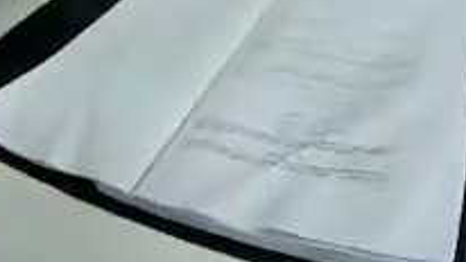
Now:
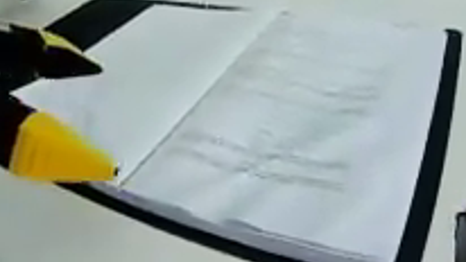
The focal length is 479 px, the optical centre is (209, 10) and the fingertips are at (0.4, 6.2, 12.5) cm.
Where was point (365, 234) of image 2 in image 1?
[422, 235]
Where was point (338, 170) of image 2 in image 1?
[383, 157]
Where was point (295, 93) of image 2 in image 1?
[322, 66]
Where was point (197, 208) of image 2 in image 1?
[225, 214]
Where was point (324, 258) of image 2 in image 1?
out of view
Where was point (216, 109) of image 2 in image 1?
[233, 91]
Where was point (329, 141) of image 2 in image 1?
[368, 121]
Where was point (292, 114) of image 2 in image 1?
[323, 91]
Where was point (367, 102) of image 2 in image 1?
[404, 72]
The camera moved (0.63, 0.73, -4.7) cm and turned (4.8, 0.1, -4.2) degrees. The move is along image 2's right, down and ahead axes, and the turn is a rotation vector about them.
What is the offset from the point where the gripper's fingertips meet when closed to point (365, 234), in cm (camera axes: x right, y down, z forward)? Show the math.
Match in image 1: (422, 235)
Lens distortion: too large to triangulate
Depth by eye ≈ 23.8 cm
Right of the camera ≈ 8.8 cm
Down from the camera ≈ 12.6 cm
From the fingertips = (right, down, depth) - fingertips = (8.8, 12.6, 23.8) - (0.4, 6.2, 12.5) = (8.4, 6.4, 11.3) cm
Between the fingers? no
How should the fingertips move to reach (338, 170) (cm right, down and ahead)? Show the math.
Match in image 1: (383, 157)
Lens distortion: large, but it has little effect on this depth
Without the rotation = (383, 157) rotated by (-4.8, -0.1, 4.2) degrees = (374, 215)
Parallax in y = 215 - 170 = 45 px
Pixels from centre = 215 - 10 = 205 px
Depth = (focal length · move down - pixels from centre · move ahead) / parallax = (479 · 0.73 - 205 · (-4.7)) / 45 = (349.67 - (-963.5)) / 45 = 1313.17 / 45 = 29.2 cm
Right of the camera ≈ 8.4 cm
Down from the camera ≈ 10.4 cm
From the fingertips = (right, down, depth) - fingertips = (8.4, 10.4, 29.2) - (0.4, 6.2, 12.5) = (8.0, 4.2, 16.7) cm
Between the fingers? no
